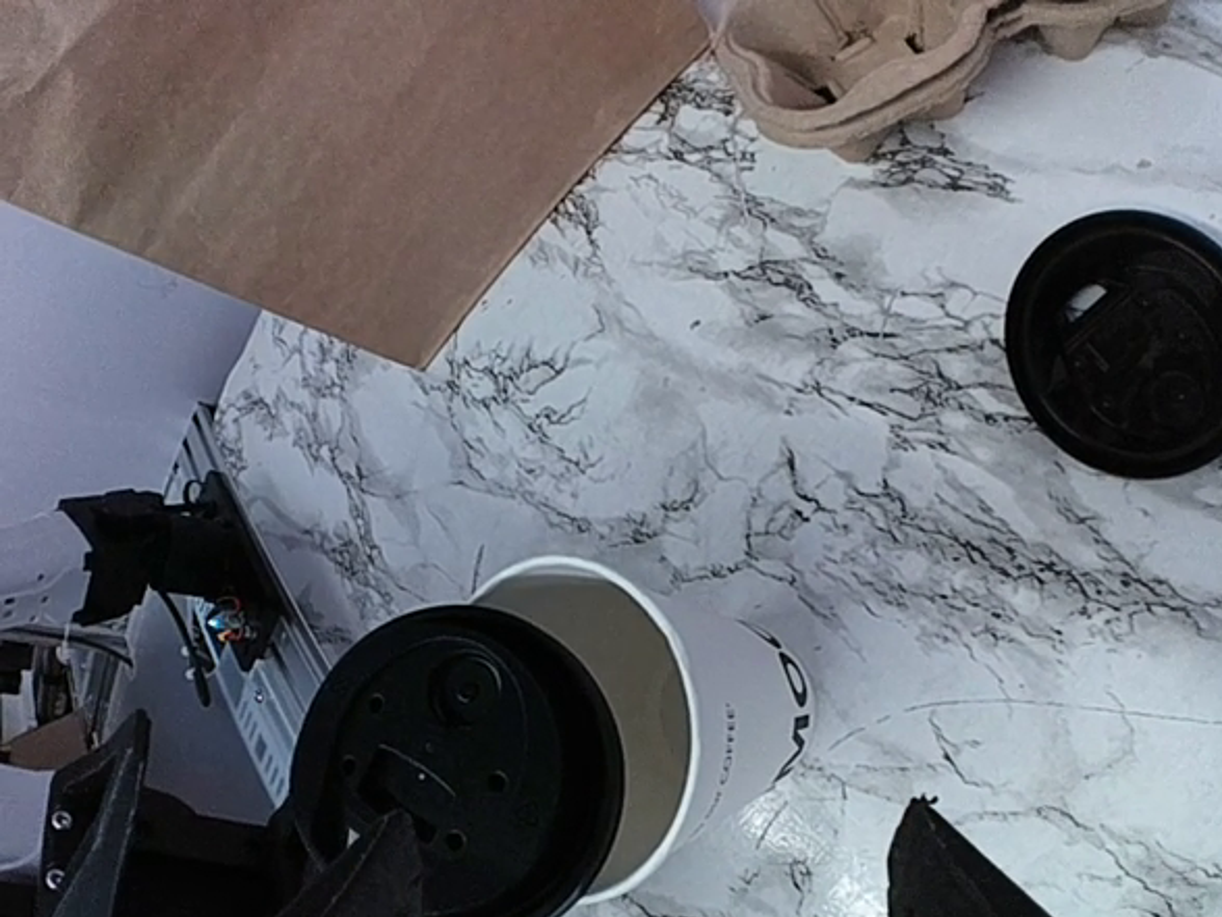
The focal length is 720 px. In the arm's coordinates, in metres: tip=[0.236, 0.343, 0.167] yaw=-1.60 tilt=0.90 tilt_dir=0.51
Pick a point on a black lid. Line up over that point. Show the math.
Black lid: at (1144, 383)
Where the gripper would land: (904, 753)
Error right in the picture: about 0.097 m
Error up in the picture: about 0.110 m
Picture right, in the arm's axes = (cos(yaw), sin(yaw)) = (cos(-1.60), sin(-1.60)) = (-0.029, -1.000)
Picture up, in the arm's axes = (-sin(yaw), cos(yaw)) = (1.000, -0.029)
Move = error right * picture right + error up * picture up = 0.097 * (-0.029, -1.000) + 0.110 * (1.000, -0.029) = (0.107, -0.100) m
New position = tip + move = (0.236, 0.343) + (0.107, -0.100) = (0.343, 0.243) m
Length of the move = sqrt(0.107^2 + (-0.100)^2) = 0.146 m
Lined up before the move (within 0.02 m)? 0.146 >= 0.02, so no
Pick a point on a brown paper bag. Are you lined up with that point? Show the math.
Brown paper bag: at (339, 161)
Where the gripper would land: (904, 753)
Error right in the picture: about -0.188 m
Error up in the picture: about 0.254 m
Picture right, in the arm's axes = (cos(yaw), sin(yaw)) = (cos(-1.60), sin(-1.60)) = (-0.029, -1.000)
Picture up, in the arm's axes = (-sin(yaw), cos(yaw)) = (1.000, -0.029)
Move = error right * picture right + error up * picture up = -0.188 * (-0.029, -1.000) + 0.254 * (1.000, -0.029) = (0.259, 0.181) m
New position = tip + move = (0.236, 0.343) + (0.259, 0.181) = (0.495, 0.524) m
Length of the move = sqrt(0.259^2 + 0.181^2) = 0.316 m
Lined up (within 0.02 m)? 0.316 >= 0.02, so no
